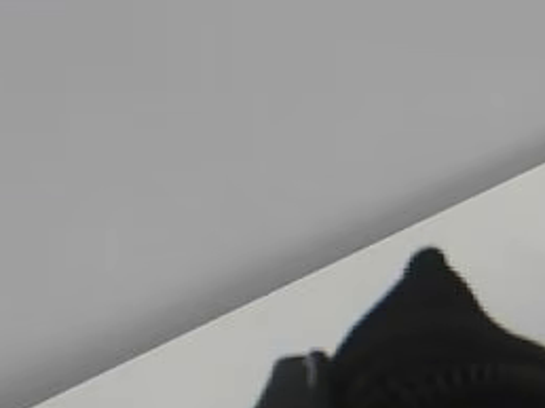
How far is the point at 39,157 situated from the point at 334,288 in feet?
0.48

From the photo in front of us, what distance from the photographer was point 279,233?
49.4 centimetres

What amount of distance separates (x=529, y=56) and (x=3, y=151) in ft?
0.86

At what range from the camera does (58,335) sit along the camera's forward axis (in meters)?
0.46

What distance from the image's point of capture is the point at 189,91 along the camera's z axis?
43.9cm

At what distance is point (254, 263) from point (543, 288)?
0.14 meters

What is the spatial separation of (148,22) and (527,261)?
20.3 centimetres

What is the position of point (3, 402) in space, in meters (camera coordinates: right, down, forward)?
(-0.115, 0.085, 0.462)

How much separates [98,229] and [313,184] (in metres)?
0.10

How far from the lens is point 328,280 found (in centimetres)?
48.1

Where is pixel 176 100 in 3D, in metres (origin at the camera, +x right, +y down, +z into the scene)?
(-0.040, -0.044, 0.439)

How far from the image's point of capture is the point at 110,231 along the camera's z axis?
0.45 metres

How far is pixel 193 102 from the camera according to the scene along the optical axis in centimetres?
44.2

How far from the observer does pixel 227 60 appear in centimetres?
44.1

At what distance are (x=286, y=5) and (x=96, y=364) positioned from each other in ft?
0.60

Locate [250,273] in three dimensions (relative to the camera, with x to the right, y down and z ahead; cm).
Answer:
(-1.0, 3.3, 49.7)

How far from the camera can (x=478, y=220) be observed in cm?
50.5

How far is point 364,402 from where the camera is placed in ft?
0.34
